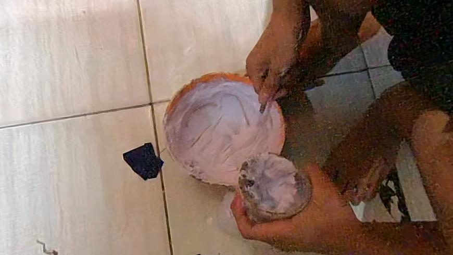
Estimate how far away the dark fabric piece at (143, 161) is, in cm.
50.6
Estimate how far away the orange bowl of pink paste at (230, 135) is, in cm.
47.2
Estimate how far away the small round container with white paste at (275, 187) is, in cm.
37.7
